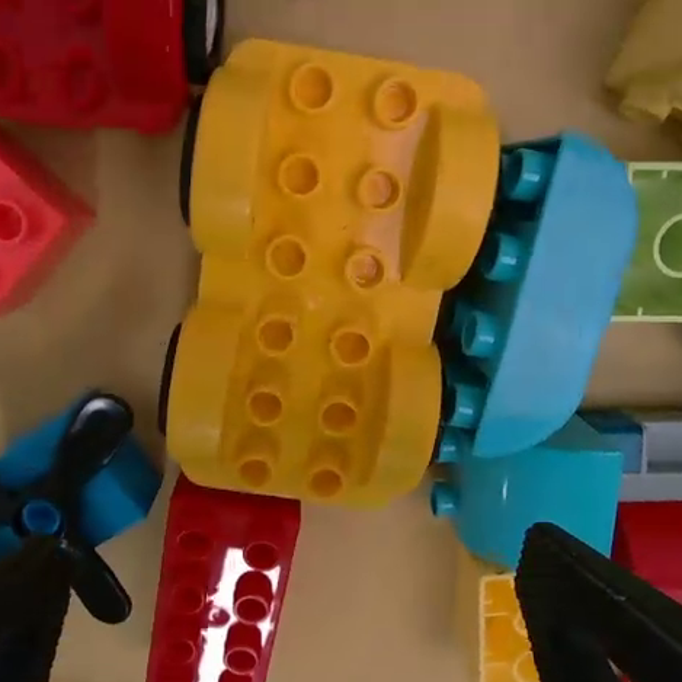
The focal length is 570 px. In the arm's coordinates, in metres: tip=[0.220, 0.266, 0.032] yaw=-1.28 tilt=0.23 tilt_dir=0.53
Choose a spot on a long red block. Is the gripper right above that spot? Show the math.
Long red block: at (221, 596)
Where the gripper would land: (301, 476)
Gap right in the picture ≈ -0.021 m
Gap up in the picture ≈ -0.039 m
Picture right, in the arm's axes = (cos(yaw), sin(yaw)) = (cos(-1.28), sin(-1.28)) = (0.287, -0.958)
Picture up, in the arm's axes = (-sin(yaw), cos(yaw)) = (0.958, 0.287)
Move = gap right × picture right + gap up × picture up = -0.021 × (0.287, -0.958) + (-0.039) × (0.958, 0.287) = (-0.043, 0.009) m
New position = tip + move = (0.220, 0.266) + (-0.043, 0.009) = (0.177, 0.275) m
Distance to move = √((-0.043)² + 0.009²) = 0.044 m
Lined up (within 0.02 m)? 0.044 ≥ 0.02, so no
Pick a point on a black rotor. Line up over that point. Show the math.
Black rotor: at (77, 466)
Where the gripper would land: (301, 476)
Gap right in the picture ≈ -0.053 m
Gap up in the picture ≈ -0.001 m
Picture right, in the arm's axes = (cos(yaw), sin(yaw)) = (cos(-1.28), sin(-1.28)) = (0.287, -0.958)
Picture up, in the arm's axes = (-sin(yaw), cos(yaw)) = (0.958, 0.287)
Move = gap right × picture right + gap up × picture up = -0.053 × (0.287, -0.958) + (-0.001) × (0.958, 0.287) = (-0.016, 0.050) m
New position = tip + move = (0.220, 0.266) + (-0.016, 0.050) = (0.204, 0.316) m
Distance to move = √((-0.016)² + 0.050²) = 0.052 m
Already lined up (within 0.02 m)? 0.052 ≥ 0.02, so no
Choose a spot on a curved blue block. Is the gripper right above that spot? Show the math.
Curved blue block: at (562, 298)
Where the gripper would land: (301, 476)
Gap right in the picture ≈ 0.052 m
Gap up in the picture ≈ 0.040 m
Picture right, in the arm's axes = (cos(yaw), sin(yaw)) = (cos(-1.28), sin(-1.28)) = (0.287, -0.958)
Picture up, in the arm's axes = (-sin(yaw), cos(yaw)) = (0.958, 0.287)
Move = gap right × picture right + gap up × picture up = 0.052 × (0.287, -0.958) + 0.040 × (0.958, 0.287) = (0.053, -0.038) m
New position = tip + move = (0.220, 0.266) + (0.053, -0.038) = (0.273, 0.228) m
Distance to move = √(0.053² + (-0.038)²) = 0.065 m
Lined up (within 0.02 m)? 0.065 ≥ 0.02, so no
